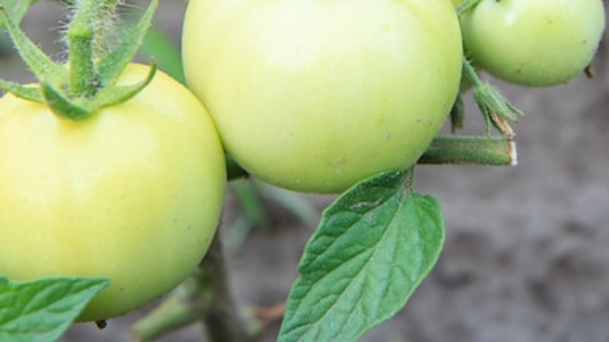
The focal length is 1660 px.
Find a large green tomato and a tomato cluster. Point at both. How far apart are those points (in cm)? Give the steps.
Large green tomato: pixel (320, 69), depth ~ 36.7 cm
Tomato cluster: pixel (263, 75), depth ~ 36.9 cm
Offset across the image ~ 1.3 cm
Depth offset = 36.9 - 36.7 = 0.2 cm
Total distance = sqrt(offset across the image**2 + depth offset**2) = sqrt(1.3**2 + 0.2**2) = 1.3 cm
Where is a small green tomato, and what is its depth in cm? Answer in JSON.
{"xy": [538, 24], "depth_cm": 41.7}
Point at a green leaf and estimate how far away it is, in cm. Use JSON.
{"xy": [360, 266], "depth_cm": 39.5}
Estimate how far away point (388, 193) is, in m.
0.401
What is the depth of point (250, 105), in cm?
37.2
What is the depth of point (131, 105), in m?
0.370
